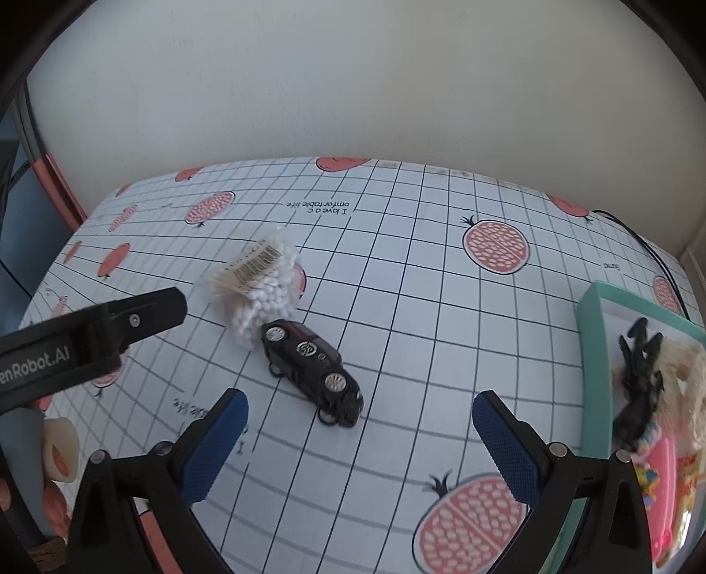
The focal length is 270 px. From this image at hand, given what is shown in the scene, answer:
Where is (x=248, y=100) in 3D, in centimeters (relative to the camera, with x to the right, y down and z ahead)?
(-18.0, -35.0, 31.8)

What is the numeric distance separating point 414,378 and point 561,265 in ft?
0.573

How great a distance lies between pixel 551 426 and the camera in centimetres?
12.6

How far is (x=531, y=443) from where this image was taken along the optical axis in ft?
0.210

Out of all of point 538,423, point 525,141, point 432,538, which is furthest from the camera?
point 525,141

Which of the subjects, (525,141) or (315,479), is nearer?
(315,479)

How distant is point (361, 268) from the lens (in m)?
0.205

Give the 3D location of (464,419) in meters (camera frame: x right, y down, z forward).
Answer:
(0.061, 0.061, 0.138)

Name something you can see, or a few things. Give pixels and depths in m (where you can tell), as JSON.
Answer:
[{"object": "black toy car", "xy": [311, 371], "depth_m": 0.130}, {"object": "black cable", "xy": [641, 242]}, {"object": "teal-rimmed tray", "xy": [593, 348]}]

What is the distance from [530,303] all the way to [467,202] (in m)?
0.127

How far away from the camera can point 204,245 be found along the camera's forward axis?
24.3cm

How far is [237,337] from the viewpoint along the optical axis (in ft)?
0.503

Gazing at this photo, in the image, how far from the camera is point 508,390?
14.4cm

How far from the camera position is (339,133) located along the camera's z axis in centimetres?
34.7

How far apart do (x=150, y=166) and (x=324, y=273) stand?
678 millimetres

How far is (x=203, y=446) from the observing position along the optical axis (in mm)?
66

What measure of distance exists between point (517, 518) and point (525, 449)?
0.093m

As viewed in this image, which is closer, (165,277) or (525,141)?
(165,277)
